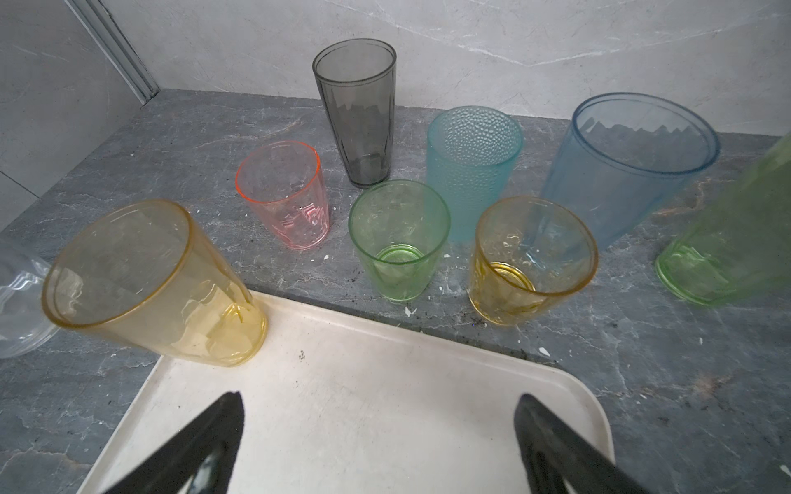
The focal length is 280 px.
> how far up or down should you move the gripper, in its own frame, to line up on the tray seen at [380, 407]? [centimetres] Return JSON. Positive means down.
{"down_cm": 12.9}
> Along the gripper's forward direction, how far do the fingertips have left to the tray seen at [380, 407]? [centimetres] Return JSON.
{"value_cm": 9.1}
> Lining up with the pale blue tumbler seen at [476, 175] — what's the left/right and up/down move for the gripper? [centimetres] Return JSON. Use signs: + is left and down.
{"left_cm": -7.5, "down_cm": -3.7}
> By how much should the gripper move forward to bring its tips level with the pale blue tumbler seen at [476, 175]? [centimetres] Return JSON.
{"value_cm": 16.2}
> What is the lateral distance, with direction, from the gripper tips to the tray seen at [380, 407]? [centimetres] Return JSON. Positive means left.
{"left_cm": 0.2}
